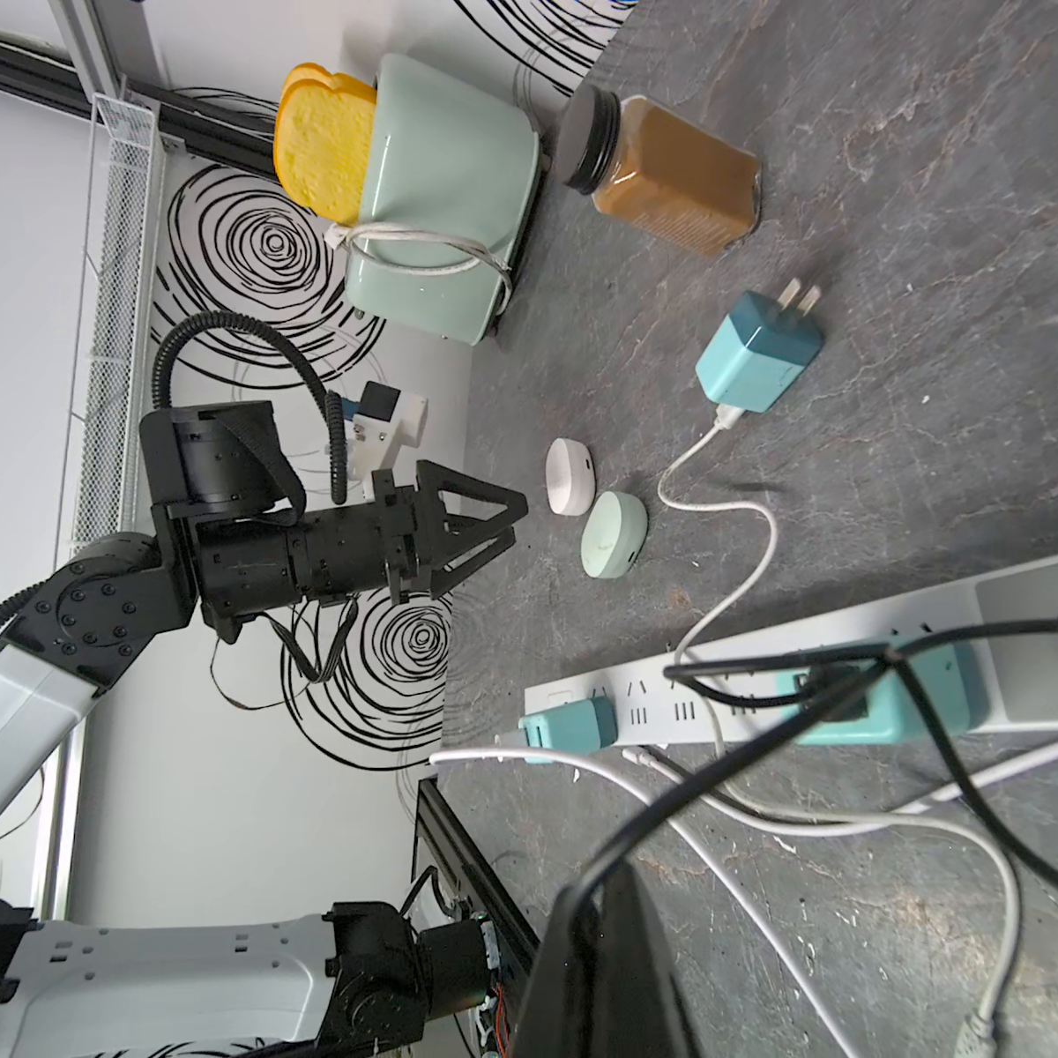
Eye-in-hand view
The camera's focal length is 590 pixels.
**Jaw opening for the teal adapter located at (767,343)?**
About 4.7 centimetres, judging by the image.

**please estimate depth for the teal adapter located at (767,343)**
Depth: 28.5 centimetres.

